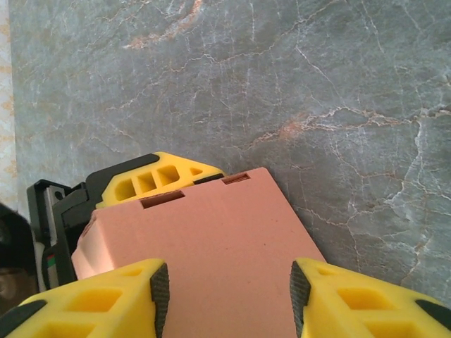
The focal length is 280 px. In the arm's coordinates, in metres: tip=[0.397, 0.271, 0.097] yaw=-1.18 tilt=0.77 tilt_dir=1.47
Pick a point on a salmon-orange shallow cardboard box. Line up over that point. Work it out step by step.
Salmon-orange shallow cardboard box: at (229, 236)
Spot straight below the gripper: (321, 217)
Gap right in the image ≈ -0.019 m
Gap up in the image ≈ 0.000 m
Image right, in the arm's axes = (cos(yaw), sin(yaw)) = (cos(-1.18), sin(-1.18)) = (0.381, -0.925)
Image up, in the arm's axes = (-sin(yaw), cos(yaw)) = (0.925, 0.381)
Move = gap right * image right + gap up * image up = -0.019 * (0.381, -0.925) + 0.000 * (0.925, 0.381) = (-0.007, 0.018) m
Target = tip + move = (0.397, 0.271) + (-0.007, 0.018) = (0.390, 0.289) m
Length of the move = sqrt((-0.007)^2 + 0.018^2) = 0.019 m
Lined up before moving (within 0.02 m)? 0.019 < 0.02, so yes
